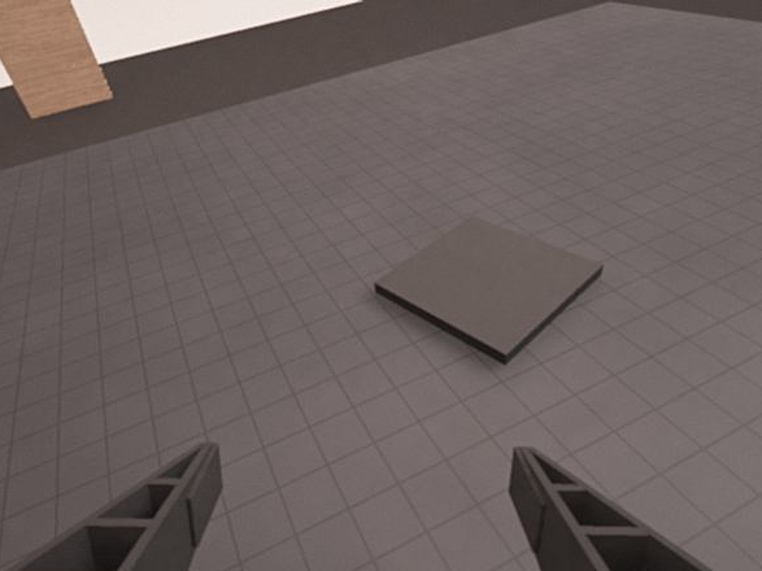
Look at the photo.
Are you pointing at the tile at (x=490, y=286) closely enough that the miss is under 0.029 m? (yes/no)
No
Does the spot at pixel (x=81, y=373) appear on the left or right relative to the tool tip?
Left
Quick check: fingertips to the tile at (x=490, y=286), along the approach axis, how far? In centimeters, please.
12.1 cm
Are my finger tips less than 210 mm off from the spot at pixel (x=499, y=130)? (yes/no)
No
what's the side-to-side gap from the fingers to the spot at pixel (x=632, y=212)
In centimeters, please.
15.3 cm right
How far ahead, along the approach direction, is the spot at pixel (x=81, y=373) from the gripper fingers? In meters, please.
0.104 m
